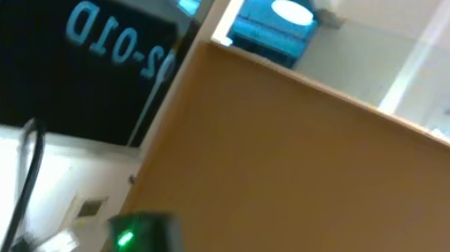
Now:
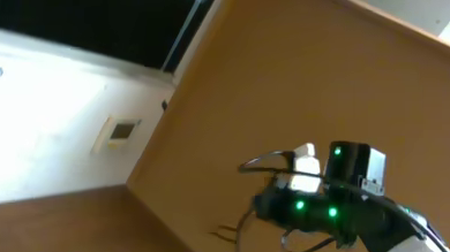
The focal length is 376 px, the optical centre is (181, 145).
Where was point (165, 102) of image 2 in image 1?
[132, 177]
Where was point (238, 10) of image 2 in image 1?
[196, 88]
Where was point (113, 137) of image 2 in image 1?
[81, 215]
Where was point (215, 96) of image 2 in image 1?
[180, 168]
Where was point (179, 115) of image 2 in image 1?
[146, 188]
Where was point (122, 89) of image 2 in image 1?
[88, 167]
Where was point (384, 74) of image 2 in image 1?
[334, 142]
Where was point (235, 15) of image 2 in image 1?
[195, 92]
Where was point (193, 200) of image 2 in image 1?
out of view
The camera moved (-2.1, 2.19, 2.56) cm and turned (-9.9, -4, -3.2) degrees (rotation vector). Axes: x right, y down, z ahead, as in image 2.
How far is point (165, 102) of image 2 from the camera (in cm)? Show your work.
Match in image 1: (132, 177)
Lens distortion: small
With the camera's turn undone = (132, 177) rotated by (9.9, 4, 3.2) degrees = (159, 110)
Parallax in y = 110 - 102 = 8 px, too small to triangulate
Depth by eye ~ 113.5 cm
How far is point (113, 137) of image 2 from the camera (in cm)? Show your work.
Match in image 1: (81, 215)
Lens distortion: small
With the camera's turn undone = (81, 215) rotated by (9.9, 4, 3.2) degrees = (108, 144)
Parallax in y = 144 - 137 = 7 px, too small to triangulate
Depth by eye ~ 104.3 cm
